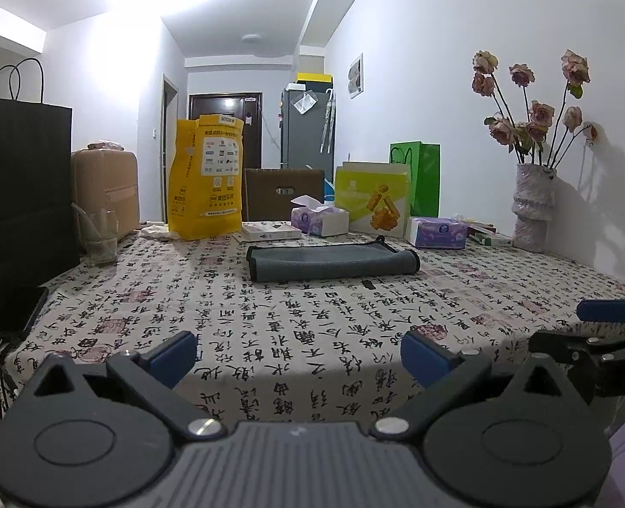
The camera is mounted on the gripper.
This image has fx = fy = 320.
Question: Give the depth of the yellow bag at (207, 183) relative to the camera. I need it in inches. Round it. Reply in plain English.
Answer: Around 28in.

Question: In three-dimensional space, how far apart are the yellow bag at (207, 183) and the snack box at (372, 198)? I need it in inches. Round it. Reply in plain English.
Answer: Around 17in.

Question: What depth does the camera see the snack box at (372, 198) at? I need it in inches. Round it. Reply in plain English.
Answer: That's 33in.

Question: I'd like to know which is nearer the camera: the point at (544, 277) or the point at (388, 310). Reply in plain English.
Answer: The closer one is the point at (388, 310).

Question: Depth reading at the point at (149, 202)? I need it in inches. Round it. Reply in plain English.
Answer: About 122in.

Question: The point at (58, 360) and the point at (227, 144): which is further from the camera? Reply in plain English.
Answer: The point at (227, 144), by depth.

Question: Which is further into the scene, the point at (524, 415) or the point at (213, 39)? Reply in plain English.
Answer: That would be the point at (213, 39).

